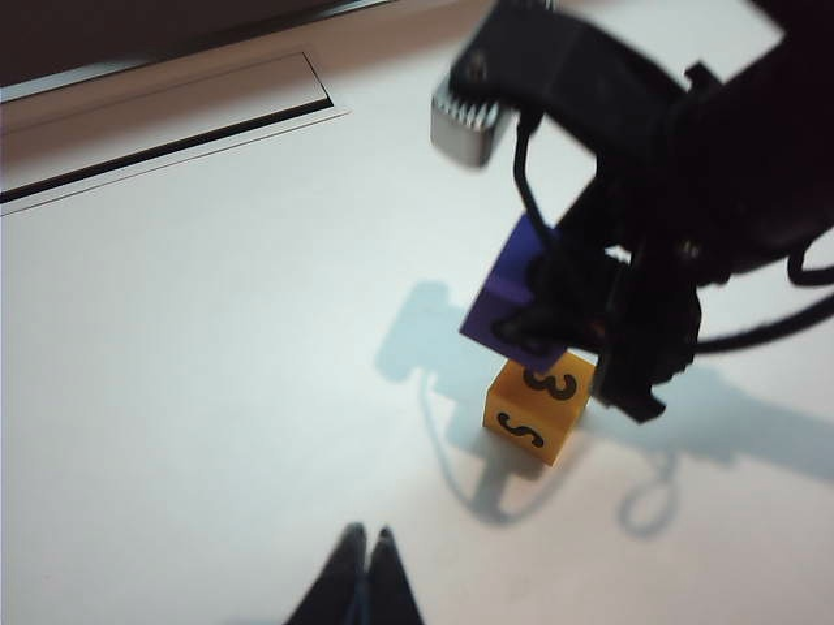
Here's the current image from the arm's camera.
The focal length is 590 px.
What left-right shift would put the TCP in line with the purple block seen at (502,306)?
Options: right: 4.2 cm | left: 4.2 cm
right: 4.2 cm
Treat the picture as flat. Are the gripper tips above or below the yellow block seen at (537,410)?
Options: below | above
below
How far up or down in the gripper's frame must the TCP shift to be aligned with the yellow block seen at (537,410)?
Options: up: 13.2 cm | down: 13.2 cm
down: 13.2 cm
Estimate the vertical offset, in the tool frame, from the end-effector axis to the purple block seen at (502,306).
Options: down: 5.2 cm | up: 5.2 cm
down: 5.2 cm
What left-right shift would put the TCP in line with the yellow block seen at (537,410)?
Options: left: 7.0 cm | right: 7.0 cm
right: 7.0 cm
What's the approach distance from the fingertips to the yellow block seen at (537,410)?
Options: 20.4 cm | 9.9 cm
20.4 cm
